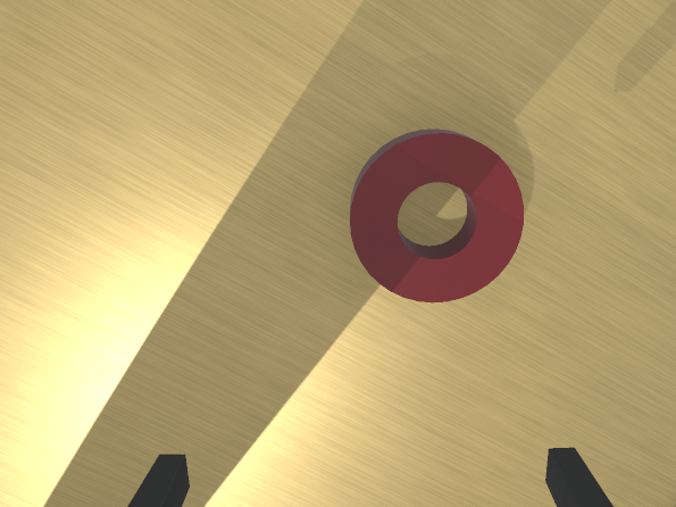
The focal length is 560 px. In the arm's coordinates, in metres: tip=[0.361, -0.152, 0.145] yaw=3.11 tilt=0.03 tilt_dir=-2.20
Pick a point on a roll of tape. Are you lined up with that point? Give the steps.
Roll of tape: pixel (455, 256)
Going straight down, the gripper lands at: (359, 280)
Gap right in the image ≈ 0.039 m
Gap up in the image ≈ 0.017 m
Image right, in the arm's axes = (cos(yaw), sin(yaw)) = (cos(3.11), sin(3.11)) = (-1.000, 0.032)
Image up, in the arm's axes = (-sin(yaw), cos(yaw)) = (-0.032, -1.000)
Move = gap right * image right + gap up * image up = 0.039 * (-1.000, 0.032) + 0.017 * (-0.032, -1.000) = (-0.040, -0.016) m
Goal = tip + move = (0.361, -0.152) + (-0.040, -0.016) = (0.321, -0.168) m
Distance to move = sqrt((-0.040)^2 + (-0.016)^2) = 0.043 m
Lined up (within 0.02 m)? 0.043 >= 0.02, so no
